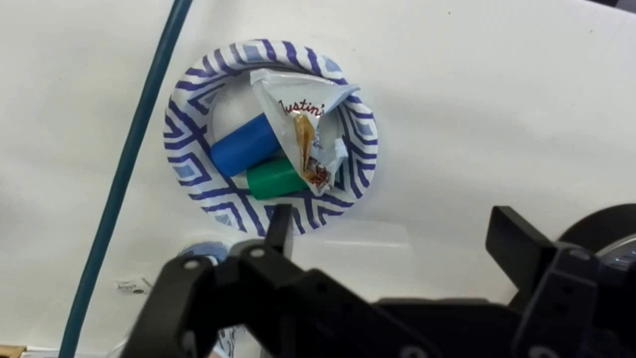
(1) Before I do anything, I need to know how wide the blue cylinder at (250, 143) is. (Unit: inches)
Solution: Probably around 1.1 in.
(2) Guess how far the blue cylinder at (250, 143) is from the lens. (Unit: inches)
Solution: It's 10.3 in away.
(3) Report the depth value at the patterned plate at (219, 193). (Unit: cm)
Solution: About 28.5 cm from the camera.
